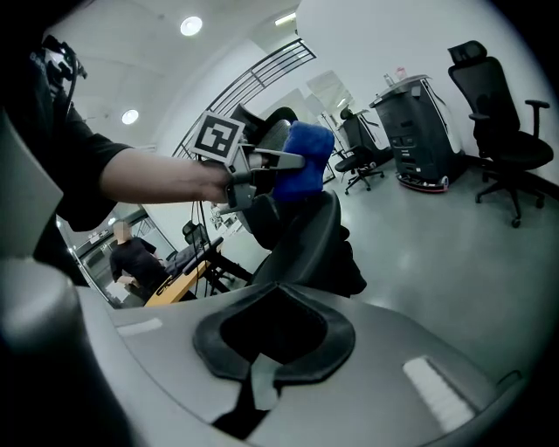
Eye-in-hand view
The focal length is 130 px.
[request] Along the optical axis, what's the offset from pixel (369, 230) to pixel (381, 123) in cm? Just the number.
[reply] 59.6
[request] Which is the closer of the two, the cloth @ (304, 166) or pixel (218, 162)?
[reply] pixel (218, 162)
[request] If I'm looking through this camera, how far away is pixel (245, 202) in cm? Just the number.
[reply] 22.6
[request] How much distance separates the camera from pixel (235, 225) in cm? Just the number.
[reply] 652.9
